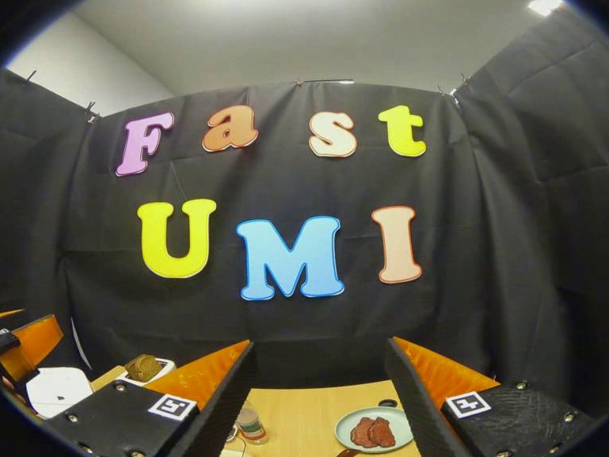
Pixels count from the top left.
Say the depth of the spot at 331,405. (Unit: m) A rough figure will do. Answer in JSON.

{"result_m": 0.55}

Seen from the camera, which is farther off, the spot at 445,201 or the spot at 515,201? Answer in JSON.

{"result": "spot at 445,201"}

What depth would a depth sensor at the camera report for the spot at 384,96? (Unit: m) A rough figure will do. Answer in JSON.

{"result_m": 1.03}

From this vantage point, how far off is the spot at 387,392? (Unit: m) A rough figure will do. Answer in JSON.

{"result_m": 0.57}

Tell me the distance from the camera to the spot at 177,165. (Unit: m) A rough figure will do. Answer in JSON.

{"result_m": 0.93}

